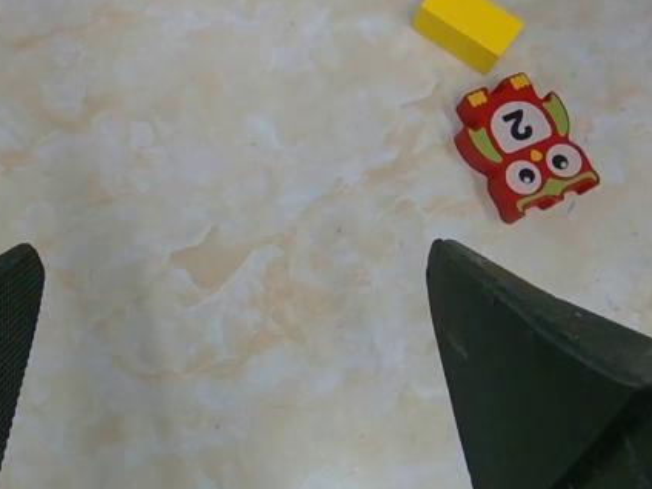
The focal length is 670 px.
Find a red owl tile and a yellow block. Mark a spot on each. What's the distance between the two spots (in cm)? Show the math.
Red owl tile: pixel (514, 143), depth ≈ 33.9 cm
Yellow block: pixel (465, 23), depth ≈ 35.4 cm
Difference across the image ≈ 6.8 cm
Depth difference = 35.4 - 33.9 = 1.5 cm
Total distance = √(difference across the image² + depth difference²) = √(6.8² + 1.5²) = 7.0 cm
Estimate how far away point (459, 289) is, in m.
0.13
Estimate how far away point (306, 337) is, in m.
0.33
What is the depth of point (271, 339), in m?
0.33
